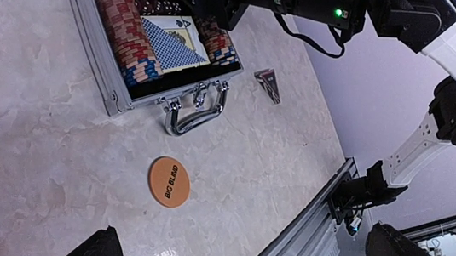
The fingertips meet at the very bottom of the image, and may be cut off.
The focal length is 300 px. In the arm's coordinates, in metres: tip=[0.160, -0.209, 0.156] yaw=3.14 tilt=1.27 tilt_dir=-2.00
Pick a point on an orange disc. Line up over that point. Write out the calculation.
Orange disc: pixel (170, 181)
Going straight down, the gripper lands at: (67, 247)
Error right in the picture ≈ 0.090 m
Error up in the picture ≈ 0.079 m
Picture right, in the arm's axes = (cos(yaw), sin(yaw)) = (cos(3.14), sin(3.14)) = (-1.000, 0.002)
Picture up, in the arm's axes = (-sin(yaw), cos(yaw)) = (-0.002, -1.000)
Move = error right × picture right + error up × picture up = 0.090 × (-1.000, 0.002) + 0.079 × (-0.002, -1.000) = (-0.090, -0.079) m
Goal = tip + move = (0.160, -0.209) + (-0.090, -0.079) = (0.070, -0.288) m
Length of the move = √((-0.090)² + (-0.079)²) = 0.120 m
Lined up before the move (within 0.02 m)? 0.120 ≥ 0.02, so no
